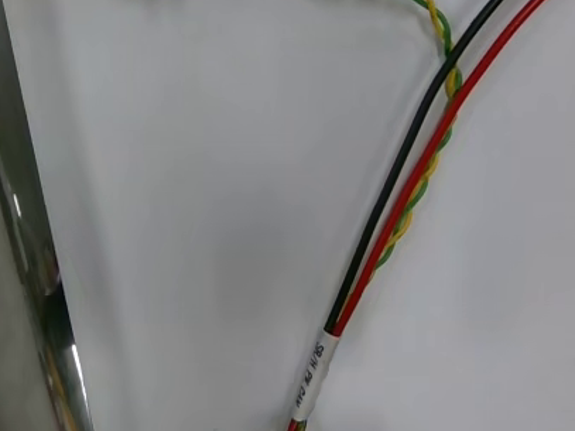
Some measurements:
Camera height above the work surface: 0.115 m
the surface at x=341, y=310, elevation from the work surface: 0.000 m
